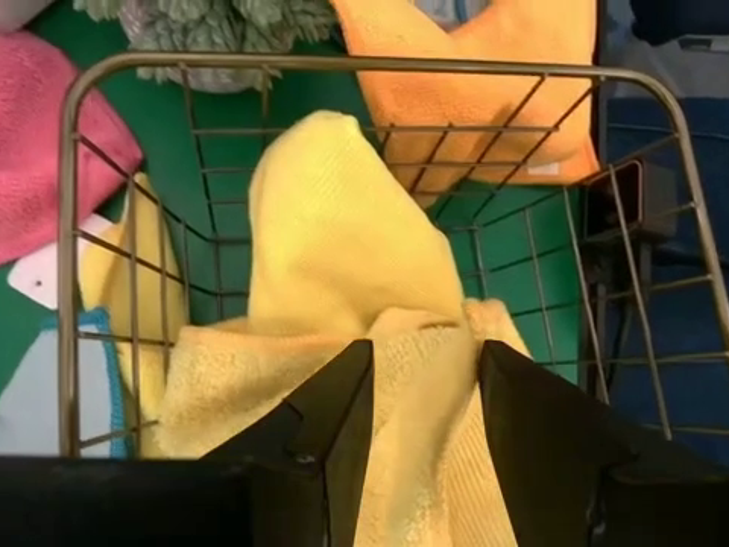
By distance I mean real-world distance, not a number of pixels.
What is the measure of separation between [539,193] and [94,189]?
25.9 cm

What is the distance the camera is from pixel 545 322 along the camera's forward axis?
0.966 ft

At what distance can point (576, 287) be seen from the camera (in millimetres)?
314

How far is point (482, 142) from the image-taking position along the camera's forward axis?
225mm

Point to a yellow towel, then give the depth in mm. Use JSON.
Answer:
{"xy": [334, 228], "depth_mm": 163}

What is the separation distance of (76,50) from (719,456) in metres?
0.605

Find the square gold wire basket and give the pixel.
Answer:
[378, 69]

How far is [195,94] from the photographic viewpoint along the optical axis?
0.913 ft

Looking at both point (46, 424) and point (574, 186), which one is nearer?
point (46, 424)

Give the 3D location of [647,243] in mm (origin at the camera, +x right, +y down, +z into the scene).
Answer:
(162, -17, 279)

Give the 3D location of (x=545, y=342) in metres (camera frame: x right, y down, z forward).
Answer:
(0.111, 0.042, 0.300)

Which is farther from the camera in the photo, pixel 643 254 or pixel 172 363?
pixel 643 254

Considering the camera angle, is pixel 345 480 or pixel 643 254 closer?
pixel 345 480

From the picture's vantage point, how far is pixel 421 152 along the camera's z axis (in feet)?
0.748

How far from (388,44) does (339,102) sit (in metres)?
0.116

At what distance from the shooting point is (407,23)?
18.9 centimetres

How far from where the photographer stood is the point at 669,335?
1.489ft

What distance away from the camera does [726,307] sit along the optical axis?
179mm

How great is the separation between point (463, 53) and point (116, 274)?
19.7 cm
